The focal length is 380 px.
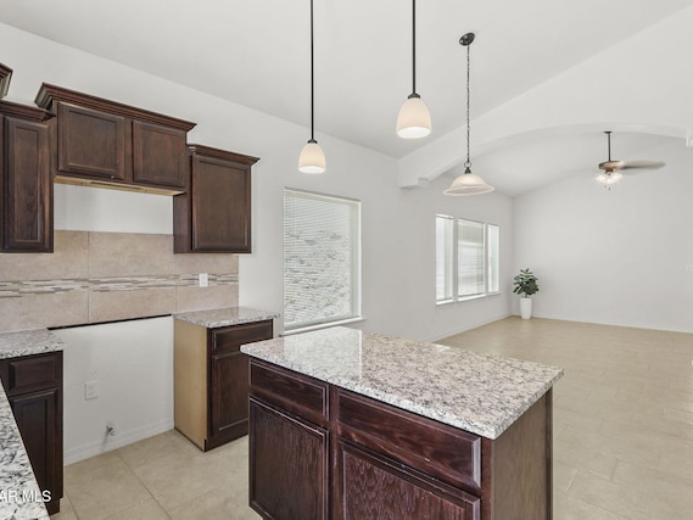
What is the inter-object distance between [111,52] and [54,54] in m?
0.34

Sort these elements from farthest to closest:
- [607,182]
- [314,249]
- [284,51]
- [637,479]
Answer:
[607,182] → [314,249] → [284,51] → [637,479]

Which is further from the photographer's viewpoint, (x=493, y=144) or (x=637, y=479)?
(x=493, y=144)

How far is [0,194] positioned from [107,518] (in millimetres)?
1852

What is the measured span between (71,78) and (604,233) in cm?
881

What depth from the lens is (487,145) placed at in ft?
14.9

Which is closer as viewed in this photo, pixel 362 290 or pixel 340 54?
pixel 340 54

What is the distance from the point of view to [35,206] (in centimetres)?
225

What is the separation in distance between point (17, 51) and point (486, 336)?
6715 mm

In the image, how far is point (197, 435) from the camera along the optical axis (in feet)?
9.44

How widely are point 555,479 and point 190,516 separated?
224 cm

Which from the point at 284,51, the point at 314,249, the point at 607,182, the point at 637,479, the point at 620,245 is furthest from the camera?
the point at 620,245

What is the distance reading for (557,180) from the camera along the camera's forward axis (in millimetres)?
8176

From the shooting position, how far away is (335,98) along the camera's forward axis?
3.71 m

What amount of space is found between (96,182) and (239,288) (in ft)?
4.68

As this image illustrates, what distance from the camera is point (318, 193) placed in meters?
4.26

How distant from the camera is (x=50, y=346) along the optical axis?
2064 mm

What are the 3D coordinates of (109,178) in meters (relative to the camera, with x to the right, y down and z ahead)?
(-1.55, -0.53, 2.51)

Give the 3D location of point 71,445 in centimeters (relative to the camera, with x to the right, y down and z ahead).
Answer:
(-191, 129, 267)

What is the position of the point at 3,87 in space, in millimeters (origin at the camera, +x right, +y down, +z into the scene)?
(-1834, -924, 2064)

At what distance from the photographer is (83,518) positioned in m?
2.12

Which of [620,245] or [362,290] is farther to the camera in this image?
[620,245]

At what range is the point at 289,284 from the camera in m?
4.02
